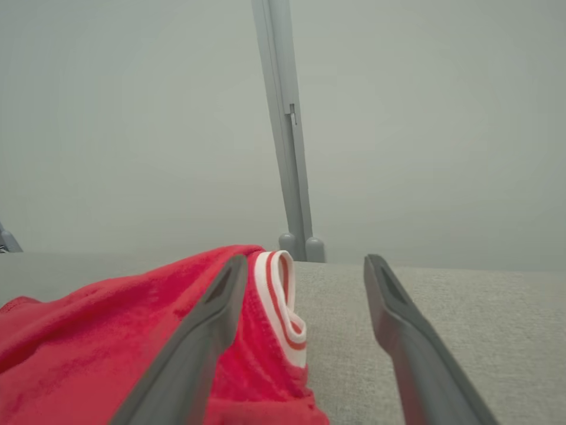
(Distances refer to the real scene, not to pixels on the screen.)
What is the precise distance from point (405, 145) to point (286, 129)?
0.22 metres

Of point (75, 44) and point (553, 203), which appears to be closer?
point (553, 203)

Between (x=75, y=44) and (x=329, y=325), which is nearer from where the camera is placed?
(x=329, y=325)

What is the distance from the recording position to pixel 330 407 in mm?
154

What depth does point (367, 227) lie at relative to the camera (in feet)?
1.86

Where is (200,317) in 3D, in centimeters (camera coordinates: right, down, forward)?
(-2.2, 2.8, 7.7)

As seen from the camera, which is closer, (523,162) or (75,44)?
(523,162)

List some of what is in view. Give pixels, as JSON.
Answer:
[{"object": "garment", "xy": [281, 301]}]

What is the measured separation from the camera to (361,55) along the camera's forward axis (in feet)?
1.52

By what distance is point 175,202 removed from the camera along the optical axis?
0.72 meters

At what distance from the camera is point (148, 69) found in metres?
0.61

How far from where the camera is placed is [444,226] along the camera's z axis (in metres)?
0.52

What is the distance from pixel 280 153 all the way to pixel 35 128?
0.66 metres

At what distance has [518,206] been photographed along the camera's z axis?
46.1 cm

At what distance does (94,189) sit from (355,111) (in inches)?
27.27

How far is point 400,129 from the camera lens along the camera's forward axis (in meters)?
0.48

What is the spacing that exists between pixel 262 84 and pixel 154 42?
0.745ft

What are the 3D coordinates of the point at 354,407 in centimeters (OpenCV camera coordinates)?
(4.0, 11.0, 15.3)
